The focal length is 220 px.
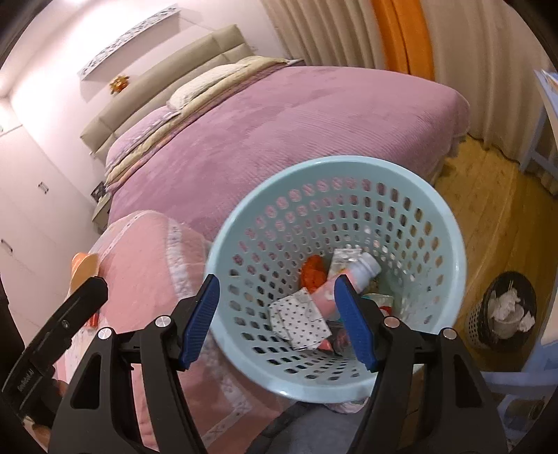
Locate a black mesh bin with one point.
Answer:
(502, 311)

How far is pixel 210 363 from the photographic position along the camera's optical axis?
0.182m

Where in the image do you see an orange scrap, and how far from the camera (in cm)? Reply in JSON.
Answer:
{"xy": [314, 272], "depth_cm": 37.8}

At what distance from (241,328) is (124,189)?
4.683 feet

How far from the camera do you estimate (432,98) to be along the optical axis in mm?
550

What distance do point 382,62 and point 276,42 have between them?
4.576 feet

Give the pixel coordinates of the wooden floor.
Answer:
(488, 196)

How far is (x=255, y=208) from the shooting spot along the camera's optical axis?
28.1 centimetres

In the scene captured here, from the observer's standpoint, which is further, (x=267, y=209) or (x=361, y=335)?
(x=267, y=209)

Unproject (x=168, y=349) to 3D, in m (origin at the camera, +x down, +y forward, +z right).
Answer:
(0.045, 0.062, -0.040)

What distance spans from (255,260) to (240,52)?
2293mm

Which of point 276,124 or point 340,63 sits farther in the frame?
point 340,63

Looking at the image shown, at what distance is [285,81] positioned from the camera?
3.661ft

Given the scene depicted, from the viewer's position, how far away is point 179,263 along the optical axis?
0.246m

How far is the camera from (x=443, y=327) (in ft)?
0.372

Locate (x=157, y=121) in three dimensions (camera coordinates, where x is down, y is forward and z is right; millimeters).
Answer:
(-779, 1259, -892)

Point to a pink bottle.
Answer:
(352, 276)

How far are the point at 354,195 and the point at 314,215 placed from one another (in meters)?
0.073

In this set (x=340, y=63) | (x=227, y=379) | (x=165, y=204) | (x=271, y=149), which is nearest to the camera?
(x=227, y=379)

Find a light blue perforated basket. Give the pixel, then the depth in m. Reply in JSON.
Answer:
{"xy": [349, 196], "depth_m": 0.291}

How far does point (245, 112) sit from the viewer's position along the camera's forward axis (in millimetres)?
990

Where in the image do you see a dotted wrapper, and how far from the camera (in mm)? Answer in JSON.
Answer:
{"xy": [300, 318], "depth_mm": 270}

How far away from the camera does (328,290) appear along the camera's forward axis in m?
0.296
